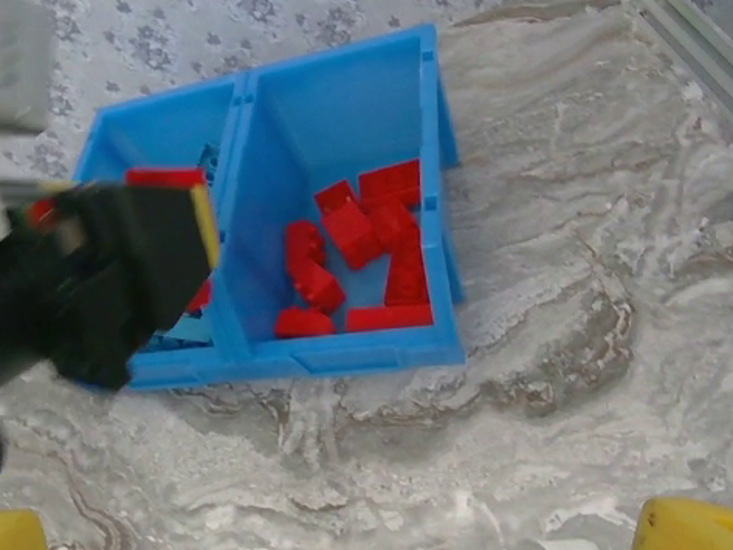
[request] Is the gap between the camera and the spot at pixel (271,326) smaller than 200 mm? True or false?
[reply] False
[request] The spot at pixel (383,165) and the spot at pixel (228,512): which is further from the camera? Reply in plain English.
[reply] My answer is the spot at pixel (383,165).
[request] Where along the depth axis is the spot at pixel (560,55), counting from the camera? Reply in plain English.
[reply] That's 565 mm.
[request] Say the depth of the spot at pixel (645,81). Reply in plain English.
[reply] Looks like 518 mm.
[request] Compare the depth of the spot at pixel (536,123) and the spot at pixel (492,470); which is closer to the camera? Reply in plain English.
[reply] The spot at pixel (492,470) is nearer.
[request] Between the spot at pixel (492,470) and the spot at pixel (560,55), how far is it? Reply in plain English.
[reply] About 383 mm, straight-line.
